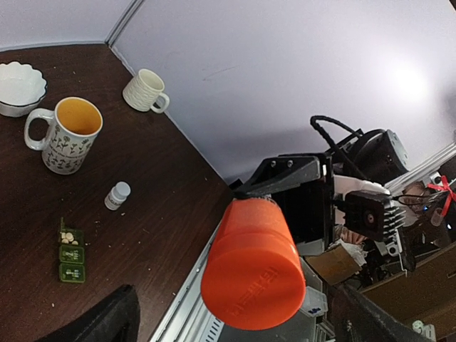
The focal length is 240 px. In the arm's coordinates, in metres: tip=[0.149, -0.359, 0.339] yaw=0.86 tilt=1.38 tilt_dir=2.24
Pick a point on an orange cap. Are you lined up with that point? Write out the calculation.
Orange cap: at (254, 283)
Where the gripper would land if lowered vertically: (203, 313)
Gap right in the image ≈ 0.008 m
Gap up in the image ≈ 0.011 m
Image right, in the arm's axes = (cos(yaw), sin(yaw)) = (cos(0.86), sin(0.86)) = (0.652, 0.758)
Image up, in the arm's axes = (-sin(yaw), cos(yaw)) = (-0.758, 0.652)
Move = gap right × image right + gap up × image up = 0.008 × (0.652, 0.758) + 0.011 × (-0.758, 0.652) = (-0.003, 0.013) m
Goal = tip + move = (0.149, -0.359) + (-0.003, 0.013) = (0.146, -0.346) m
Length of the move = √((-0.003)² + 0.013²) = 0.013 m
Lined up (within 0.02 m)? 0.013 < 0.02, so yes
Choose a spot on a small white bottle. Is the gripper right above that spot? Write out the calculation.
Small white bottle: at (119, 192)
Where the gripper would land if lowered vertically: (203, 313)
Gap right in the image ≈ -0.032 m
Gap up in the image ≈ 0.242 m
Image right, in the arm's axes = (cos(yaw), sin(yaw)) = (cos(0.86), sin(0.86)) = (0.652, 0.758)
Image up, in the arm's axes = (-sin(yaw), cos(yaw)) = (-0.758, 0.652)
Move = gap right × image right + gap up × image up = -0.032 × (0.652, 0.758) + 0.242 × (-0.758, 0.652) = (-0.204, 0.134) m
Goal = tip + move = (0.149, -0.359) + (-0.204, 0.134) = (-0.055, -0.225) m
Length of the move = √((-0.204)² + 0.134²) = 0.244 m
Lined up (within 0.02 m)? 0.244 ≥ 0.02, so no
